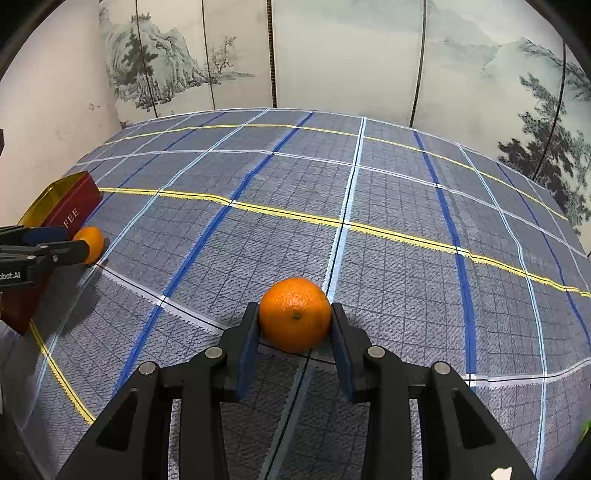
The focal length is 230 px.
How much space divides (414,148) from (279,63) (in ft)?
2.040

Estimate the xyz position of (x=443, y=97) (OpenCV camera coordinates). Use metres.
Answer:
(0.473, -0.486, 0.478)

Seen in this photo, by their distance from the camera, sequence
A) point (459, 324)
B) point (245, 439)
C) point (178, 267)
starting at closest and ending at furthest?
point (245, 439) < point (459, 324) < point (178, 267)

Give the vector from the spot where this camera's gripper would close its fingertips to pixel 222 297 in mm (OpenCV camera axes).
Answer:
(-47, -6, 11)

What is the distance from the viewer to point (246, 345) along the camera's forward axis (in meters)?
0.083

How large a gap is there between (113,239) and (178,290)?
11.9 centimetres

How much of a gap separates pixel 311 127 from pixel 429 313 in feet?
1.076

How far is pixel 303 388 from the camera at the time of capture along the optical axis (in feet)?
0.337

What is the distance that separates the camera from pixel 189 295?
0.141 m

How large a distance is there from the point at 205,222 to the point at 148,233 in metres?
0.061

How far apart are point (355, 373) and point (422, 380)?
2.6cm

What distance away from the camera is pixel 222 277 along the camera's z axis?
0.494ft

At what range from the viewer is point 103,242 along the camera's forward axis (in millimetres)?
167

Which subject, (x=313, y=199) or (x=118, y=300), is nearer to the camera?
(x=118, y=300)

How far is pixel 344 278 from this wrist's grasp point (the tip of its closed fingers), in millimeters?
42

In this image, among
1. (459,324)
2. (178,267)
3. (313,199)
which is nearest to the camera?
(459,324)

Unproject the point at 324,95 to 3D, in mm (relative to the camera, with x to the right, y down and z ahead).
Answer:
(107, -537, 645)

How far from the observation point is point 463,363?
0.327 feet

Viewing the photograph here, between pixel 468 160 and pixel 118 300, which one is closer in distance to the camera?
pixel 118 300

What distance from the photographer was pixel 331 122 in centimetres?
36.1

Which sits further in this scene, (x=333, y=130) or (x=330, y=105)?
(x=330, y=105)

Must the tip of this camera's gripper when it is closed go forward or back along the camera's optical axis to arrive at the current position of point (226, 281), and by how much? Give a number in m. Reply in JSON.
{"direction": "forward", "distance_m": 0.019}

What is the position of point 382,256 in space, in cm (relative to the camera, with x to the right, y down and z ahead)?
(6.5, 0.4, 15.9)

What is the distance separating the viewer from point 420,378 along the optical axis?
0.210ft

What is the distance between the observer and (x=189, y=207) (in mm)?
204

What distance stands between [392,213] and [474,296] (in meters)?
0.103

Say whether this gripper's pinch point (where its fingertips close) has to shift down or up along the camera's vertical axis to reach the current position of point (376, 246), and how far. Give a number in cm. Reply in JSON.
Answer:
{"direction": "up", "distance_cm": 4.0}
